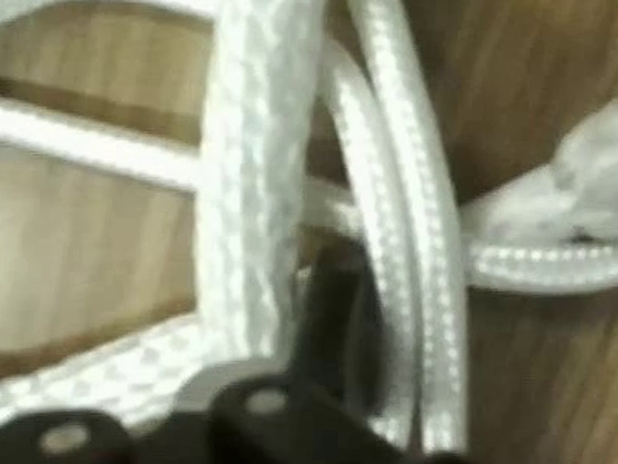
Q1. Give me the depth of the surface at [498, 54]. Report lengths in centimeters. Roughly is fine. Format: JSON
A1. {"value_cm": 16}

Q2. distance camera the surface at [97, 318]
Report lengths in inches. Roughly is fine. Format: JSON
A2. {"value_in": 7}

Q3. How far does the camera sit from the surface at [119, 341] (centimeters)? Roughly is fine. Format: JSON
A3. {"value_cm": 18}

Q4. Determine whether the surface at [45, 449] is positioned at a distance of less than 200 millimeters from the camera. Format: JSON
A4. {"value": true}

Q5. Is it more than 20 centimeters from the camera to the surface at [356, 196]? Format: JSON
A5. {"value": false}

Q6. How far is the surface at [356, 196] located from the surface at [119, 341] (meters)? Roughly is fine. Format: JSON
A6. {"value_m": 0.05}

